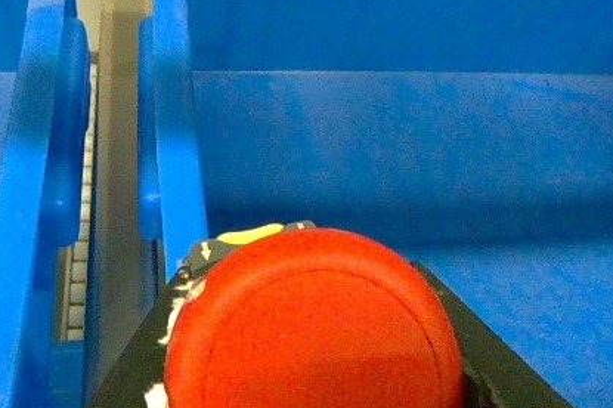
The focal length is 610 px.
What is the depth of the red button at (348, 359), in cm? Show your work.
Real span ≈ 3.4 cm
Opposite edges: (166, 359), (461, 359)
Apparent span = 461 - 166 = 295 px
Distance from the camera = focal length × real span / apparent span = 610 × 3.4 / 295 = 7.0 cm
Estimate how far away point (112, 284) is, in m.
0.33
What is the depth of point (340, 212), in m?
0.40
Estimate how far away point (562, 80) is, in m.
0.50
